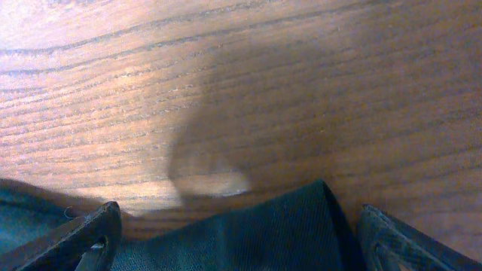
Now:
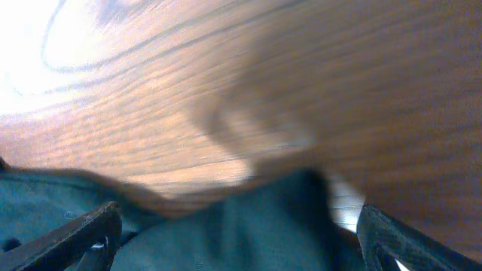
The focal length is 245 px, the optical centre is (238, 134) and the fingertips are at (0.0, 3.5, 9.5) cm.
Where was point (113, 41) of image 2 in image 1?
[72, 26]
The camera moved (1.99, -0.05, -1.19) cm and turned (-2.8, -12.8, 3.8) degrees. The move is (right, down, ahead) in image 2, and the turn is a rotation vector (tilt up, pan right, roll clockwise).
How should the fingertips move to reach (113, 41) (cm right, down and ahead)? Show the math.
In image 1: (72, 26)
Lens distortion: small
Without the rotation = (72, 26) rotated by (2.8, 12.8, -3.8) degrees = (134, 33)
Parallax in x = 134 - 113 = 21 px
Pixels from centre = 134 - 238 = -104 px
Depth = (focal length * move right - pixels from centre * move ahead) / parallax = (245 * 1.99 - (-104) * (-1.19)) / 21 = (487.55 - 123.76) / 21 = 363.79 / 21 = 17.3 cm
Right of the camera = (x - centre x) * depth / focal length = (113 - 238) * 17.3 / 245 = -8.8 cm
Down from the camera = (y - centre y) * depth / focal length = (41 - 134) * 17.3 / 245 = -6.6 cm
From the fingertips = (right, down, depth) - fingertips = (-8.8, -6.6, 17.3) - (0.0, 3.5, 9.5) = (-8.8, -10.1, 7.8) cm
Between the fingers? no
